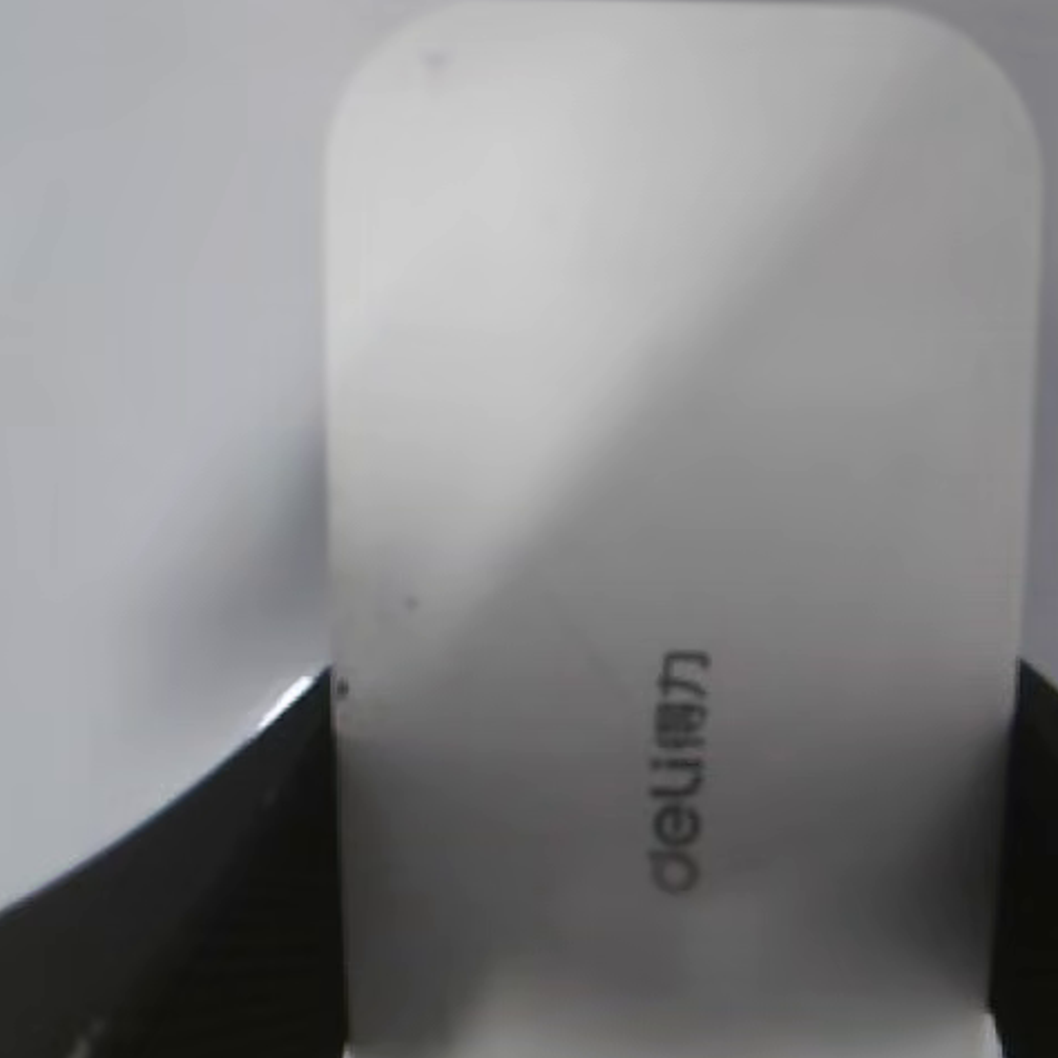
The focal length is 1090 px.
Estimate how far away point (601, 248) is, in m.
0.094
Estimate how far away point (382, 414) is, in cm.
9.4
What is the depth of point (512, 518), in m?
0.095
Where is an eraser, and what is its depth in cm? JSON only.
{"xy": [677, 534], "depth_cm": 9.4}
